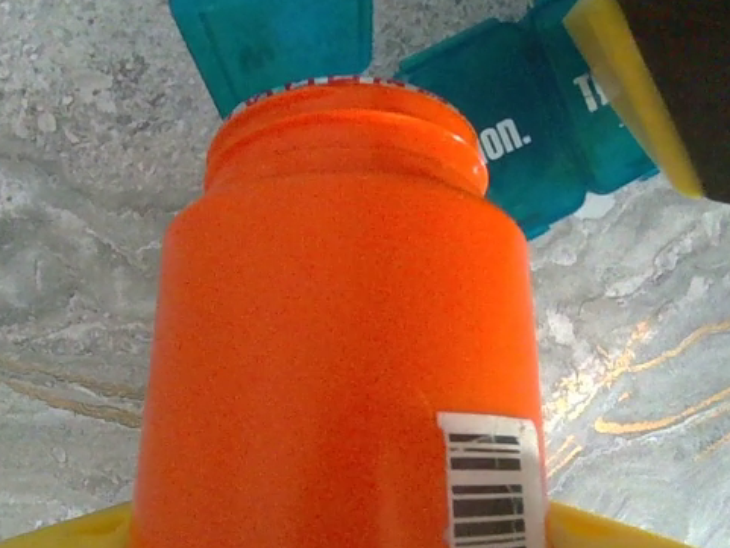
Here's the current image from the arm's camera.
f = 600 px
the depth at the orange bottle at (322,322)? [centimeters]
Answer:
about 6.0 cm
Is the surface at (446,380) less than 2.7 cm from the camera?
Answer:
nope
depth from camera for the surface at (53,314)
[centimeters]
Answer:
about 12.7 cm
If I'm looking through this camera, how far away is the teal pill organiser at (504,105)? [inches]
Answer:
about 4.5 in
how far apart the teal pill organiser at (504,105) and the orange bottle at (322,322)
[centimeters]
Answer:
about 7.2 cm
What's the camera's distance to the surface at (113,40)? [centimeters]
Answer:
about 12.4 cm
